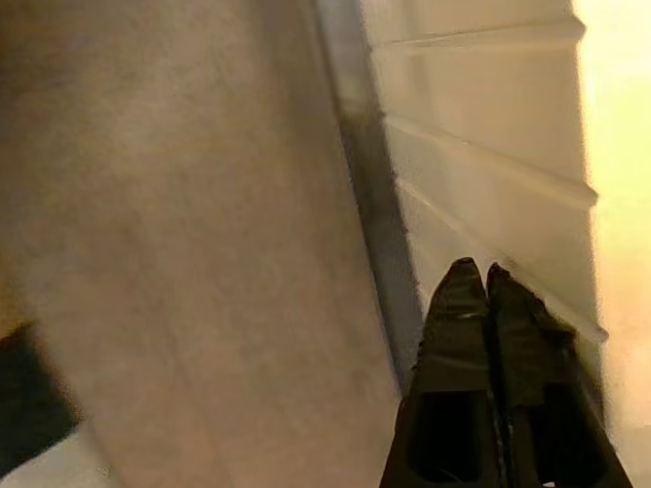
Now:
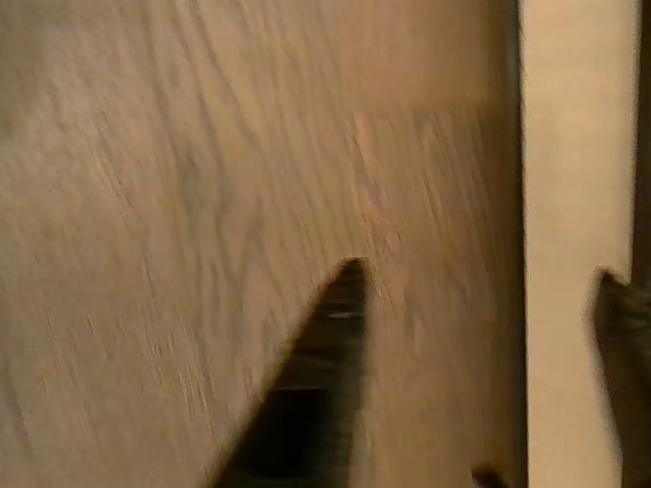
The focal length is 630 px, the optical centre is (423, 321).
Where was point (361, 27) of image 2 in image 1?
out of view
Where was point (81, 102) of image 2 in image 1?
[197, 44]
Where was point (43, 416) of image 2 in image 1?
[197, 349]
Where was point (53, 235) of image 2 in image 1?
[186, 178]
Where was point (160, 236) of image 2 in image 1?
[282, 168]
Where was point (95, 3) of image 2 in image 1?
out of view
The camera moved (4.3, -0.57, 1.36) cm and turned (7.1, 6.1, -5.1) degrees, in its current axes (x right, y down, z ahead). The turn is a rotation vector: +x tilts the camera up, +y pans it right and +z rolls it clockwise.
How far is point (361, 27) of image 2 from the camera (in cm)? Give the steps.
In image 1: out of view, so can't triangulate
Depth ≈ 46.3 cm
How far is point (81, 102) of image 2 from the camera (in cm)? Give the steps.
In image 1: (197, 44)
Lens distortion: small
Without the rotation = (197, 44) rotated by (-7.1, -6.1, 5.1) degrees = (154, 102)
Shift in x = 154 − 81 = 73 px
Pixels from centre = 154 − 423 = -269 px
Depth = (focal length × move right − pixels from centre × move ahead) / shift = (630 × 4.3 − (-269) × 1.36) / 73 = (2709 − (-365.84)) / 73 = 3074.84 / 73 = 42.1 cm
